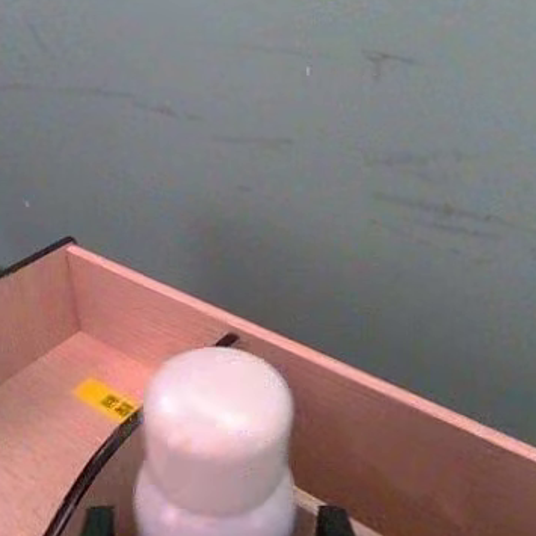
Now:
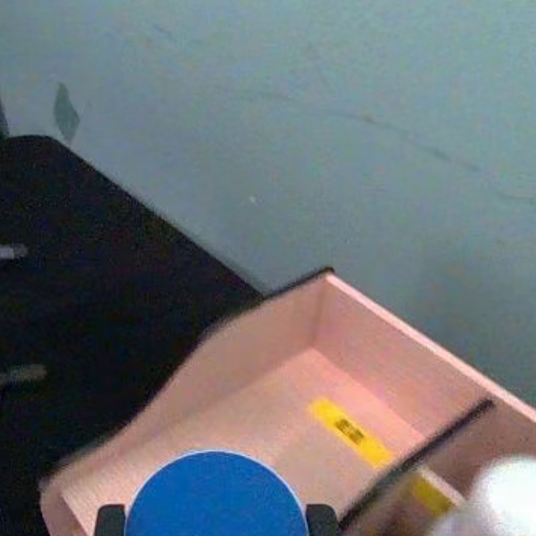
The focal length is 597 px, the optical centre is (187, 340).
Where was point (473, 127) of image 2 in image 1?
[188, 76]
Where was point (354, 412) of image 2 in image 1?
[122, 387]
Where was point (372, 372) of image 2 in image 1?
[135, 339]
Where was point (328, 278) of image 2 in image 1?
[69, 249]
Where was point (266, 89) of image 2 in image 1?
[4, 83]
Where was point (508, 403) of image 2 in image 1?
[246, 332]
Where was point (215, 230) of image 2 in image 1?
[2, 247]
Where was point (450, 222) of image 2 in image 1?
[197, 180]
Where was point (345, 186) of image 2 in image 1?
[99, 167]
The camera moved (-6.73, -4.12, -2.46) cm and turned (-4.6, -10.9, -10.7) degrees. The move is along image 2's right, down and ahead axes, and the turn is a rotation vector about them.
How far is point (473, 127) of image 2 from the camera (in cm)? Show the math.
Match in image 1: (188, 76)
Lens distortion: small
With the camera's turn undone = (188, 76) rotated by (4.6, 10.9, 10.7) degrees = (362, 25)
Disparity in x = 362 − 473 = -111 px
Pixels from centre = 362 − 187 = 175 px
Depth = (focal length × move right − pixels from centre × move ahead) ÷ disparity = (597 × (-6.73) − 175 × (-2.46)) ÷ (-111) = (-4017.81 − (-430.5)) ÷ (-111) = -3587.31 ÷ (-111) = 32.3 cm
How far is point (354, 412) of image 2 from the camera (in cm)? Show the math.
Match in image 1: (122, 387)
Lens distortion: small
With the camera's turn undone = (122, 387) rotated by (4.6, 10.9, 10.7) degrees = (232, 337)
Disparity in x = 232 − 354 = -122 px
Pixels from centre = 232 − 187 = 45 px
Depth = (focal length × move right − pixels from centre × move ahead) ÷ disparity = (597 × (-6.73) − 45 × (-2.46)) ÷ (-122) = (-4017.81 − (-110.7)) ÷ (-122) = -3907.11 ÷ (-122) = 32.0 cm
